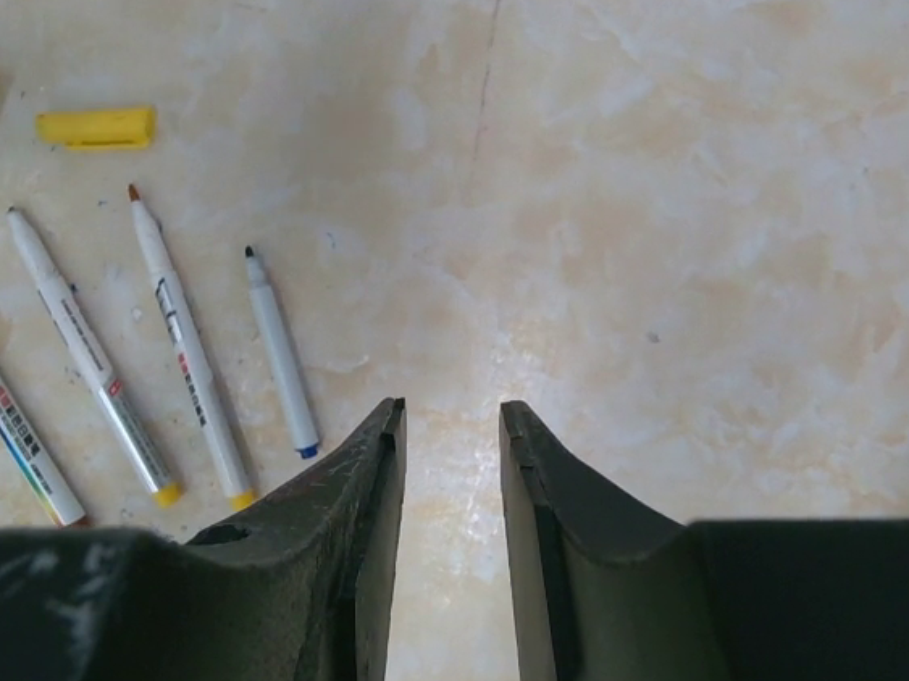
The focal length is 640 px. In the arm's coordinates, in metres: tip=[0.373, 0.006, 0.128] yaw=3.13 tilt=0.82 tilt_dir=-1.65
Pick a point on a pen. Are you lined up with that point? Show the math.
Pen: pixel (265, 305)
Going straight down, the gripper lands at: (439, 357)
Error right in the image ≈ -0.068 m
Error up in the image ≈ 0.021 m
Image right, in the arm's axes = (cos(yaw), sin(yaw)) = (cos(3.13), sin(3.13)) = (-1.000, 0.012)
Image up, in the arm's axes = (-sin(yaw), cos(yaw)) = (-0.012, -1.000)
Move = error right · image right + error up · image up = -0.068 · (-1.000, 0.012) + 0.021 · (-0.012, -1.000) = (0.068, -0.022) m
Goal = tip + move = (0.373, 0.006) + (0.068, -0.022) = (0.441, -0.016) m
Length of the move = √(0.068² + (-0.022)²) = 0.071 m
Lined up (within 0.02 m)? 0.071 ≥ 0.02, so no
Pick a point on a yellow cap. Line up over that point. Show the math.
Yellow cap: pixel (125, 128)
Going straight down, the gripper lands at: (439, 357)
Error right in the image ≈ -0.119 m
Error up in the image ≈ 0.088 m
Image right, in the arm's axes = (cos(yaw), sin(yaw)) = (cos(3.13), sin(3.13)) = (-1.000, 0.012)
Image up, in the arm's axes = (-sin(yaw), cos(yaw)) = (-0.012, -1.000)
Move = error right · image right + error up · image up = -0.119 · (-1.000, 0.012) + 0.088 · (-0.012, -1.000) = (0.118, -0.089) m
Goal = tip + move = (0.373, 0.006) + (0.118, -0.089) = (0.491, -0.083) m
Length of the move = √(0.118² + (-0.089)²) = 0.148 m
Lined up already (within 0.02 m)? 0.148 ≥ 0.02, so no
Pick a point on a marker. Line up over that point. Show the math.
Marker: pixel (89, 357)
Going straight down, the gripper lands at: (439, 357)
Error right in the image ≈ -0.136 m
Error up in the image ≈ 0.000 m
Image right, in the arm's axes = (cos(yaw), sin(yaw)) = (cos(3.13), sin(3.13)) = (-1.000, 0.012)
Image up, in the arm's axes = (-sin(yaw), cos(yaw)) = (-0.012, -1.000)
Move = error right · image right + error up · image up = -0.136 · (-1.000, 0.012) + 0.000 · (-0.012, -1.000) = (0.136, -0.002) m
Goal = tip + move = (0.373, 0.006) + (0.136, -0.002) = (0.509, 0.004) m
Length of the move = √(0.136² + (-0.002)²) = 0.136 m
Lined up already (within 0.02 m)? 0.136 ≥ 0.02, so no
